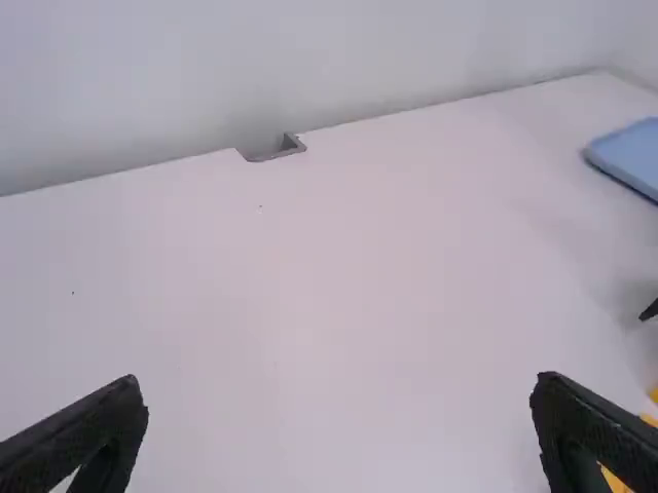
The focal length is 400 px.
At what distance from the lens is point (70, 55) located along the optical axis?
11.09 inches

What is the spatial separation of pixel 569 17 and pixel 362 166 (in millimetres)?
496

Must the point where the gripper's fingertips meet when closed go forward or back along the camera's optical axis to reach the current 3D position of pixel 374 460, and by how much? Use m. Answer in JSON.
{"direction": "forward", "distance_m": 0.117}

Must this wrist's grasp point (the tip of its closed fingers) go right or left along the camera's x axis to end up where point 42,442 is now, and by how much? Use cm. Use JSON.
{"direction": "left", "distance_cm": 4.8}

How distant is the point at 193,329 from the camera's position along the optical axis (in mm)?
247

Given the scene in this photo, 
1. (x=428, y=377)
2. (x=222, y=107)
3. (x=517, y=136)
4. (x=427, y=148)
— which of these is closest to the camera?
(x=428, y=377)

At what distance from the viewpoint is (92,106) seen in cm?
31.1

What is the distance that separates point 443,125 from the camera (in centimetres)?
50.4

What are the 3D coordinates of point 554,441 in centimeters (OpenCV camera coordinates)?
(4.7, 4.1, 8.6)

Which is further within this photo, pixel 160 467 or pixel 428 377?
pixel 428 377

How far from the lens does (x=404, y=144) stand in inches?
17.86

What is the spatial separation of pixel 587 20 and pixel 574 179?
38.8cm

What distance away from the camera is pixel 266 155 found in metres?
0.390

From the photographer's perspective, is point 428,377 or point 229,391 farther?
point 428,377

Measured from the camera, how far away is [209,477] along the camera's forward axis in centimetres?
19.3

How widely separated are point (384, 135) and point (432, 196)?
0.112 metres

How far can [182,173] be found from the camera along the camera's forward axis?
1.144ft

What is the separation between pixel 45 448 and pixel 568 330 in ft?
1.066

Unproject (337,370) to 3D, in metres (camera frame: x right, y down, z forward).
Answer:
(0.000, 0.073, 0.245)

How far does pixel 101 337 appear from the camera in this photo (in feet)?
0.760

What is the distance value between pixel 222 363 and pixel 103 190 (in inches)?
7.22

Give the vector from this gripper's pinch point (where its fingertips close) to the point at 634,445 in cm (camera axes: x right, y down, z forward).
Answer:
(4.7, -0.3, -3.2)

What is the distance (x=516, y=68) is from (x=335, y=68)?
0.368 meters

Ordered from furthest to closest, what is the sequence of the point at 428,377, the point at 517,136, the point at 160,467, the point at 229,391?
the point at 517,136, the point at 428,377, the point at 229,391, the point at 160,467

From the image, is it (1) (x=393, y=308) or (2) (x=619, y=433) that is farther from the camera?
(1) (x=393, y=308)

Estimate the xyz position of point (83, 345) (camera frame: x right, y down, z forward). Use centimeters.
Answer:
(-14.5, 5.4, 22.6)

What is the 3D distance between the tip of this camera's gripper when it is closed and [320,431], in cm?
13.9
